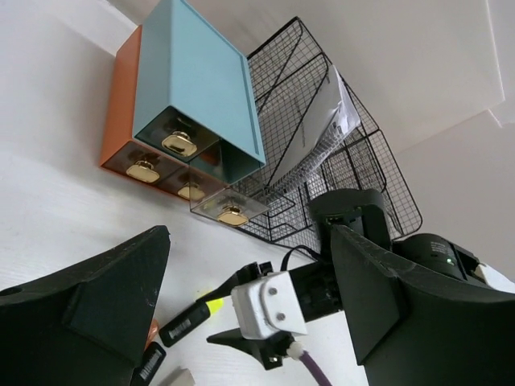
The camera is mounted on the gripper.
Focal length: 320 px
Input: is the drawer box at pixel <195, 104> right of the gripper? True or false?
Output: false
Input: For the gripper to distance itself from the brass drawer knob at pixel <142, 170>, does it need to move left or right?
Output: right
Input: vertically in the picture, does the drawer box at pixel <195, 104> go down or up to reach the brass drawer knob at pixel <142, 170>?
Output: down
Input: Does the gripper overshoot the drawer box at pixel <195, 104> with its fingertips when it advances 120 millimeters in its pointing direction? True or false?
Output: false
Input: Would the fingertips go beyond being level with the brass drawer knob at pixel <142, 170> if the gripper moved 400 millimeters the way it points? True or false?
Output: true
